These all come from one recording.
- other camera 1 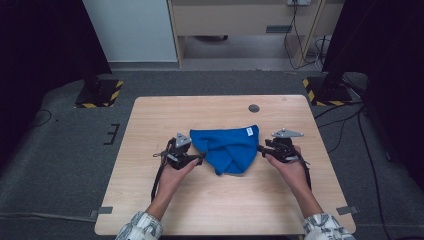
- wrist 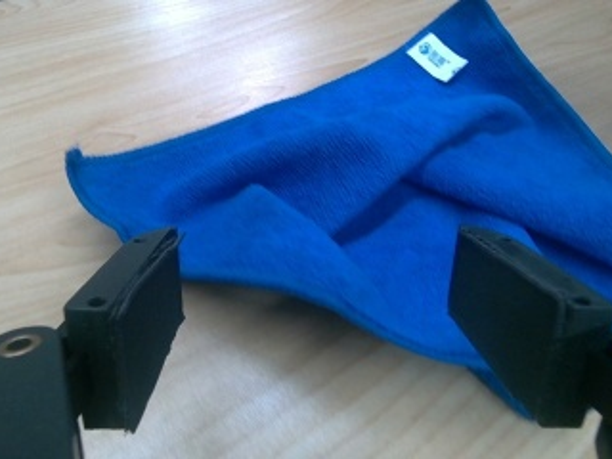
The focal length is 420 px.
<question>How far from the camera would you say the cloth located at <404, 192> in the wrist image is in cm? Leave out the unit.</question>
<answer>20.7</answer>
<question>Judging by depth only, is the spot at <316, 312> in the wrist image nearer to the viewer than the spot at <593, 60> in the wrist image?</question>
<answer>Yes</answer>
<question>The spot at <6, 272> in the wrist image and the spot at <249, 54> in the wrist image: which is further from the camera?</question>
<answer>spot at <249, 54> in the wrist image</answer>
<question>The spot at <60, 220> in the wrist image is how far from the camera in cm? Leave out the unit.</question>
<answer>18.3</answer>
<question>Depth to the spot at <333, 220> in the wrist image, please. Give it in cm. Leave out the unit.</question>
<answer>18.3</answer>
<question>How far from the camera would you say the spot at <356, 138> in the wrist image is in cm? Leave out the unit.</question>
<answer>18.7</answer>
